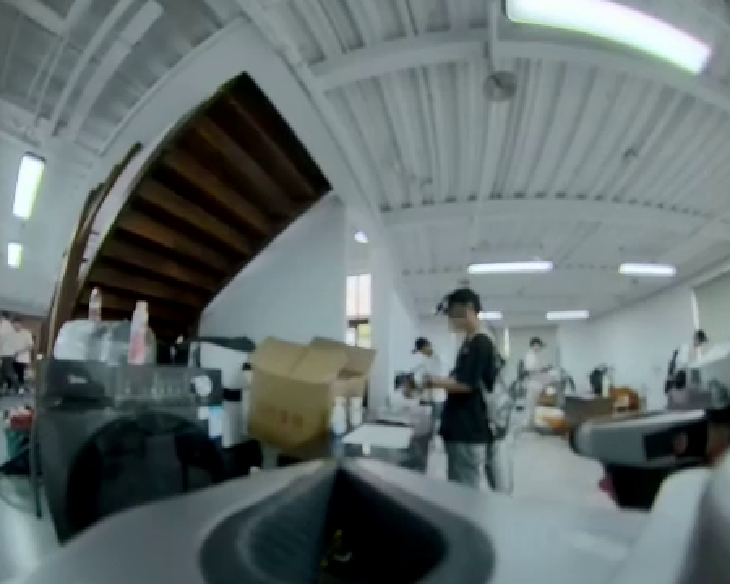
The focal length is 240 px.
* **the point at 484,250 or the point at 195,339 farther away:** The point at 484,250.
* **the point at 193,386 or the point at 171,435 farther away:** The point at 193,386.
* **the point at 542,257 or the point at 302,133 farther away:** The point at 542,257.
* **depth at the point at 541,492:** 1.51 meters.
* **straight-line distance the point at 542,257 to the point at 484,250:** 0.88 meters.
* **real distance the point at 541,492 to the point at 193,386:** 2.76 meters.
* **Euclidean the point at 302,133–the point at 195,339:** 1.69 meters.
